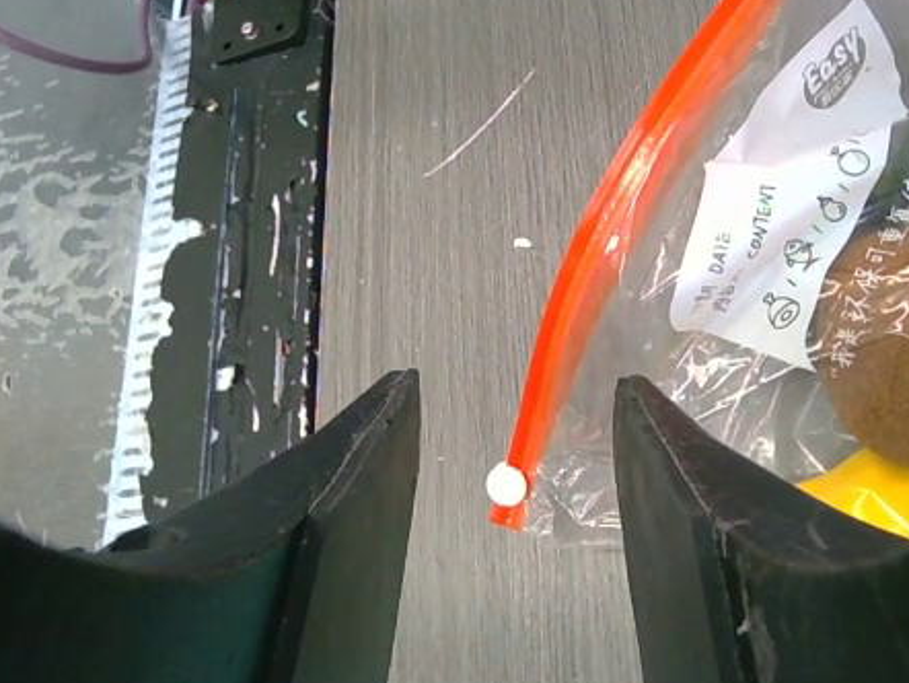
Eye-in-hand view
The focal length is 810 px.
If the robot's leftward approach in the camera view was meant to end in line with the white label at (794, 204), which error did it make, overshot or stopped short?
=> overshot
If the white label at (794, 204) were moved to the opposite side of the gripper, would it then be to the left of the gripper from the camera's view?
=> yes
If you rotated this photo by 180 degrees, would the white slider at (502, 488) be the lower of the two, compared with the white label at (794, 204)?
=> no
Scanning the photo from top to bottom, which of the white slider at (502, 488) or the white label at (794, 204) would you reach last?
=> the white slider
